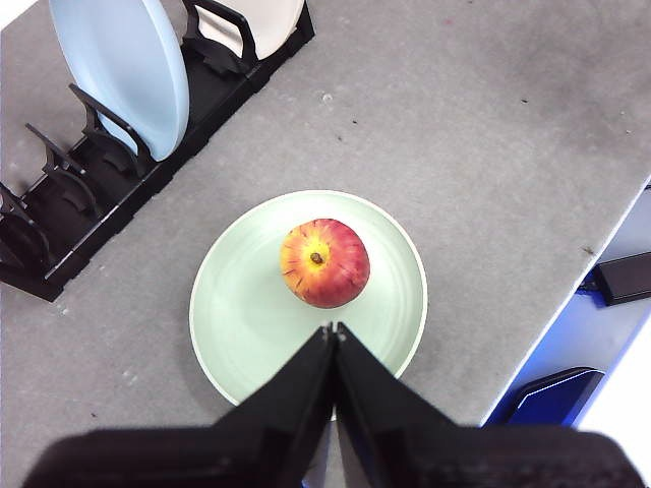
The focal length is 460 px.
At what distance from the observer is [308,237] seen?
1.238ft

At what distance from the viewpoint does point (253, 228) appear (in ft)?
1.397

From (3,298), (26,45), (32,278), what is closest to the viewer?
(32,278)

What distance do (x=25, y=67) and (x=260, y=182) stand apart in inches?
15.62

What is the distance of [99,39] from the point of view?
462 mm

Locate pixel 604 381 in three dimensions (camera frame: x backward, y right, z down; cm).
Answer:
(-43.7, 25.6, 12.9)

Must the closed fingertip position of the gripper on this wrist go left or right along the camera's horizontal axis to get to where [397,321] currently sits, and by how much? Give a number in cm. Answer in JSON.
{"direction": "right", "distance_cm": 5.3}

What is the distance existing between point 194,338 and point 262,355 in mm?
58

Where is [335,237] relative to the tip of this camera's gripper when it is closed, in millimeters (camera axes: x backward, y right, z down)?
(-238, 2, -33)

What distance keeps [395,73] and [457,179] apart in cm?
14.9

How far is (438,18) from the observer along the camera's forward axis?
0.524 metres

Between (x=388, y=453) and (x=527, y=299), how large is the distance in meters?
0.350

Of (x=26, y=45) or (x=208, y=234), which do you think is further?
(x=26, y=45)

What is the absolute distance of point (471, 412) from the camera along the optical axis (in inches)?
13.90

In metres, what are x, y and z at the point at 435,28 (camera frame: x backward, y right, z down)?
(-0.518, 0.115, -0.241)

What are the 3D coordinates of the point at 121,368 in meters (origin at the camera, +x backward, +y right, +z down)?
(-0.413, -0.188, 0.110)

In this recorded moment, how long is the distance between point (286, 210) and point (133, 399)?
211 millimetres

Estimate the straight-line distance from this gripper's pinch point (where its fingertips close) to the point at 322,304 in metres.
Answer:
0.250

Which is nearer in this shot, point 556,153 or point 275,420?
point 275,420

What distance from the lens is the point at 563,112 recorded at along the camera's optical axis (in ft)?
1.465

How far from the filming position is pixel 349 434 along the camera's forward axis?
0.098m

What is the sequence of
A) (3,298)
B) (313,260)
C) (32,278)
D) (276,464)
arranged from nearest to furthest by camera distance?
1. (276,464)
2. (313,260)
3. (32,278)
4. (3,298)

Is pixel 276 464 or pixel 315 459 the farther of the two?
pixel 315 459

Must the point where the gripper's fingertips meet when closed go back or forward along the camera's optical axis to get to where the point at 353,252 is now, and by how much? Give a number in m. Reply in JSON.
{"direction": "forward", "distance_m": 0.235}

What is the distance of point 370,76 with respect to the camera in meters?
0.506

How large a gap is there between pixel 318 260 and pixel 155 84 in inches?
9.36

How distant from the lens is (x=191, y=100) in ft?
1.726
